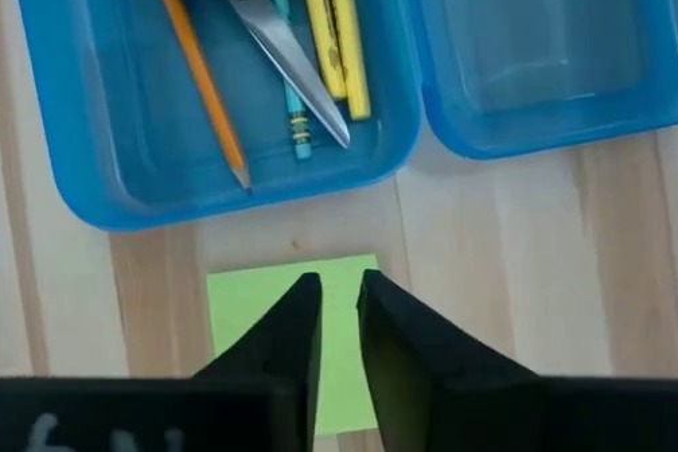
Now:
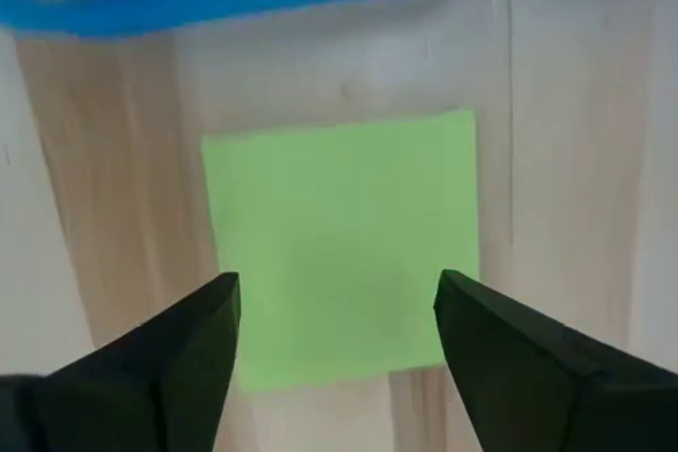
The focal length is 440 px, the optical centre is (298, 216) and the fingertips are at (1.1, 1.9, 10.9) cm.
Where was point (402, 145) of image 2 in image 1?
[333, 278]
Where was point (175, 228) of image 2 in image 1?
[189, 328]
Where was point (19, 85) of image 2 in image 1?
[108, 255]
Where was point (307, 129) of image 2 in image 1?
[272, 269]
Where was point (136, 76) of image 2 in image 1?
[172, 244]
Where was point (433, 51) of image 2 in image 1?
[352, 221]
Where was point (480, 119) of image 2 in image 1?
[386, 259]
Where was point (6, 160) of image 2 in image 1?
[95, 291]
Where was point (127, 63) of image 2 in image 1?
[168, 239]
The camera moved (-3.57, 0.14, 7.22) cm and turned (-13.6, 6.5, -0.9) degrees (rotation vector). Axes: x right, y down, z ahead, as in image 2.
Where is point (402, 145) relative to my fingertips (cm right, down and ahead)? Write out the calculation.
In image 1: (333, 278)
Lens distortion: small
Without the rotation = (333, 278) rotated by (13.6, -6.5, 0.9) degrees = (283, 173)
Disparity in x = 283 - 402 = -119 px
Pixels from centre = 283 - 298 = -15 px
Depth = (focal length * move right - pixels from centre * move ahead) / disparity = (440 * (-3.57) - (-15) * 7.22) / (-119) = (-1570.8 - (-108.3)) / (-119) = -1462.5 / (-119) = 12.3 cm
Right of the camera = (x - centre x) * depth / focal length = (402 - 298) * 12.3 / 440 = 2.9 cm
Down from the camera = (y - centre y) * depth / focal length = (145 - 216) * 12.3 / 440 = -2.0 cm
Offset = (right, down, depth) - fingertips = (2.9, -2.0, 12.3) - (1.1, 1.9, 10.9) = (1.8, -3.9, 1.4) cm
If I closed now, would that point be between the fingertips? no
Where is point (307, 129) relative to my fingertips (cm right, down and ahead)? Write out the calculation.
In image 1: (272, 269)
Lens distortion: small
Without the rotation = (272, 269) rotated by (13.6, -6.5, 0.9) degrees = (221, 163)
Disparity in x = 221 - 307 = -86 px
Pixels from centre = 221 - 298 = -77 px
Depth = (focal length * move right - pixels from centre * move ahead) / disparity = (440 * (-3.57) - (-77) * 7.22) / (-86) = (-1570.8 - (-555.94)) / (-86) = -1014.86 / (-86) = 11.8 cm
Right of the camera = (x - centre x) * depth / focal length = (307 - 298) * 11.8 / 440 = 0.2 cm
Down from the camera = (y - centre y) * depth / focal length = (129 - 216) * 11.8 / 440 = -2.3 cm
Offset = (right, down, depth) - fingertips = (0.2, -2.3, 11.8) - (1.1, 1.9, 10.9) = (-0.9, -4.2, 0.9) cm
If I closed now, would that point be between the fingertips? no
